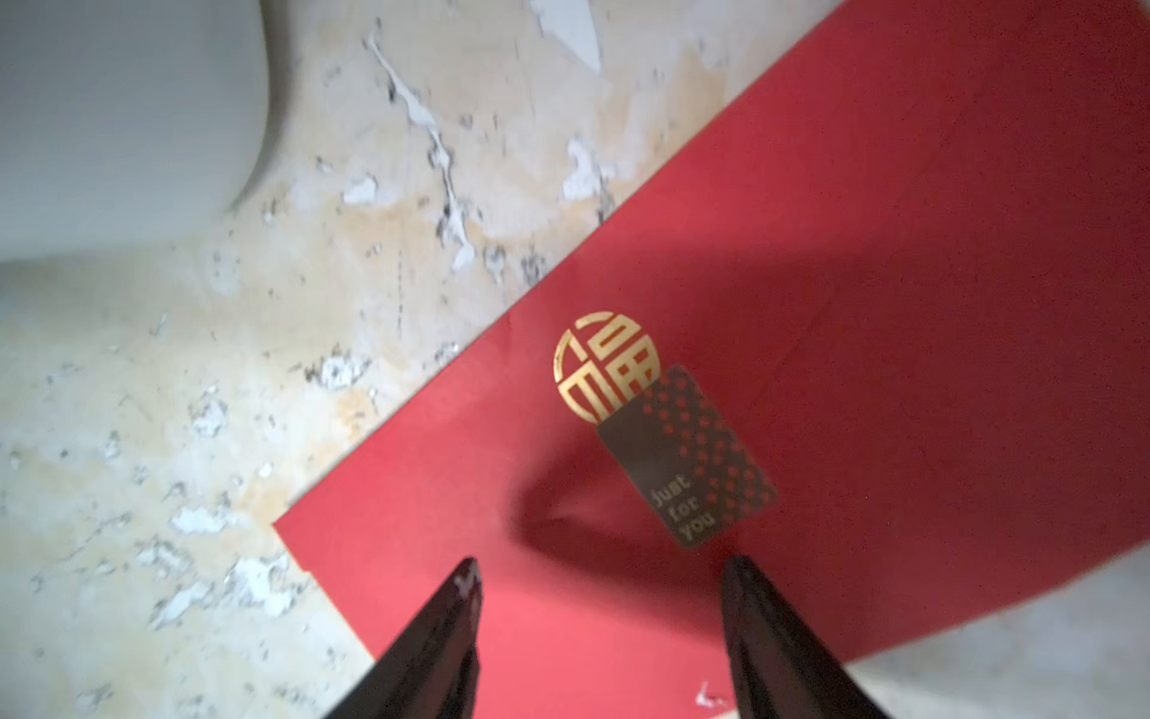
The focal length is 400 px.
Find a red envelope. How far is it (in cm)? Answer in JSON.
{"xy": [902, 250], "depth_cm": 7.9}
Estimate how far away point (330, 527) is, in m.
0.123
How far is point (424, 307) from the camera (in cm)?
10.5
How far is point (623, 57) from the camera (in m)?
0.085
